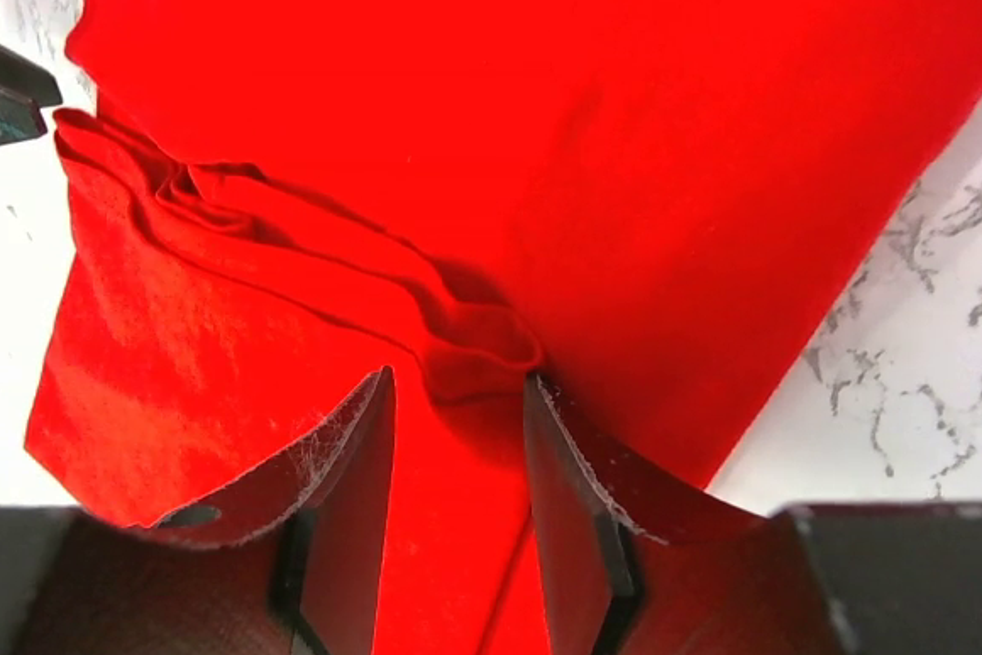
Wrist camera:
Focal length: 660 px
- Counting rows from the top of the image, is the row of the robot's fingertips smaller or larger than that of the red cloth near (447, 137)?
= larger
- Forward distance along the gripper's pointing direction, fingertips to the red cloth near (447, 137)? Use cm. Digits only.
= 4.2
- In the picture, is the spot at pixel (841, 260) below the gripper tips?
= no
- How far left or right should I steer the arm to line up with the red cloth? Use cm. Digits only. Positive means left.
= 0.2
